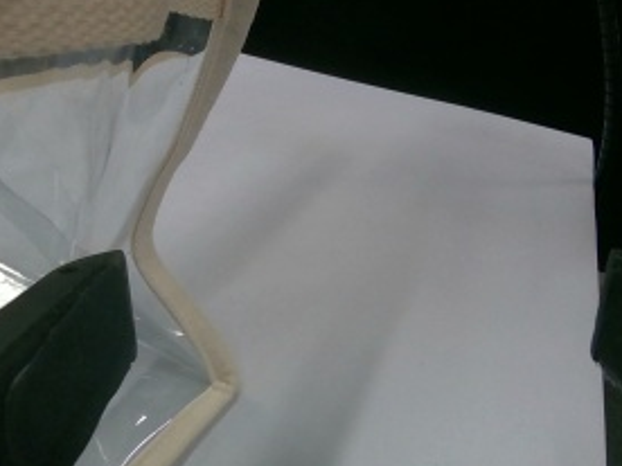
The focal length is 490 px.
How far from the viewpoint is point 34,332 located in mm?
64

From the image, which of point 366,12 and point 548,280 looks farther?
point 366,12

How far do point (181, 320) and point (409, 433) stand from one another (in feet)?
0.32

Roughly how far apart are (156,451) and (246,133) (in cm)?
31.0

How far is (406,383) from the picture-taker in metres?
0.21

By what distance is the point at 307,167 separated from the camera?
385 millimetres

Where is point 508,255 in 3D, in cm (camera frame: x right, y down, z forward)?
(12.7, 1.5, 31.3)

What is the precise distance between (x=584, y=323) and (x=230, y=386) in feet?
0.63

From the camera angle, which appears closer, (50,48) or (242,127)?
(50,48)

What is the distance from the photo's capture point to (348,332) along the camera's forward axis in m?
0.23

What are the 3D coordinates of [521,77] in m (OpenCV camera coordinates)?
(0.241, -0.178, 0.559)

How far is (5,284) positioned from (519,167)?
16.09 inches

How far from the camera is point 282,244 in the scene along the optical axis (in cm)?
29.0

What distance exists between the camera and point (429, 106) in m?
0.58

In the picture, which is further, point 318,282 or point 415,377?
point 318,282

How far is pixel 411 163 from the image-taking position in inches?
16.71

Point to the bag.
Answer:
[28,156]

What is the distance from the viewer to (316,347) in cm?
22.1
